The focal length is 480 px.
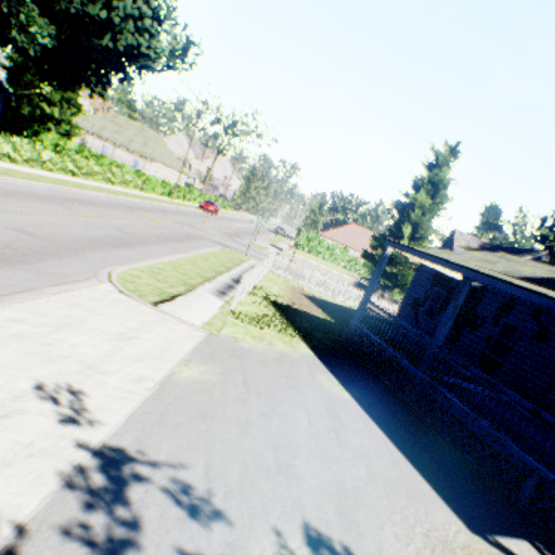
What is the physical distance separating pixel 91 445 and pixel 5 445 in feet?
3.12

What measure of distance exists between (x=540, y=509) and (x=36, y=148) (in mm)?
34248

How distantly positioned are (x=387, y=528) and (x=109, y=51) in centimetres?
3443

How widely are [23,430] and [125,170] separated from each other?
164ft

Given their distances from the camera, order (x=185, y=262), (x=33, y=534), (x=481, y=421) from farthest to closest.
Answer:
1. (x=185, y=262)
2. (x=481, y=421)
3. (x=33, y=534)

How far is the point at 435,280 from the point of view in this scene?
22778mm

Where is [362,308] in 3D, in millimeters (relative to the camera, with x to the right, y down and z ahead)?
(3360, 1293, 18358)

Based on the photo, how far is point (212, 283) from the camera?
19512 millimetres

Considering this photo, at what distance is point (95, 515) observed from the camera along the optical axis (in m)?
4.92

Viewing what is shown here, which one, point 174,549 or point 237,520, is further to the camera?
point 237,520

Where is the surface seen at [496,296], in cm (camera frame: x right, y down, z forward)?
(896, 83, 1868)

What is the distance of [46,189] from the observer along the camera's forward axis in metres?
27.0

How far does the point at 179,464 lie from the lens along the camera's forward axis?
20.9ft

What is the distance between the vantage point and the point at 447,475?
9.41 meters

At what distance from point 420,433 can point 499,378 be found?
7286mm

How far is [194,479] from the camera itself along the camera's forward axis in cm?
614

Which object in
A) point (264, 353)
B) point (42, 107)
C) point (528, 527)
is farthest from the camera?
point (42, 107)

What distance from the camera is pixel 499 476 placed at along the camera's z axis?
9945mm

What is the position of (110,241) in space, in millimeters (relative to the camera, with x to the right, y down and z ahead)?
(-6457, -1221, 20095)

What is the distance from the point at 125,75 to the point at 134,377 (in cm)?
3304

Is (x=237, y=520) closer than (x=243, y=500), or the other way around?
(x=237, y=520)

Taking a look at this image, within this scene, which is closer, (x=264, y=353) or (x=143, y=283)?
(x=264, y=353)

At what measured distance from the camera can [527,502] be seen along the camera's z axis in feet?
29.9
